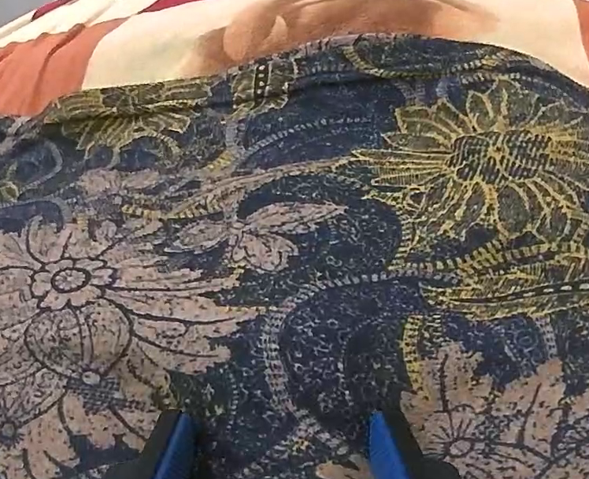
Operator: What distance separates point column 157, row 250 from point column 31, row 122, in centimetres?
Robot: Around 17.0 centimetres, point to point.
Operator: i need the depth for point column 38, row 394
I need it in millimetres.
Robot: It's 124 millimetres away.
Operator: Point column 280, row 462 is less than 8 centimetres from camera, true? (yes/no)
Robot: no
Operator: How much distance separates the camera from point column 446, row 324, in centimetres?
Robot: Somewhere near 13.0 centimetres.
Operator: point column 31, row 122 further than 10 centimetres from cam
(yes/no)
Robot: yes
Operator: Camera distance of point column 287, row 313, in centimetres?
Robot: Roughly 13.8 centimetres from the viewpoint.
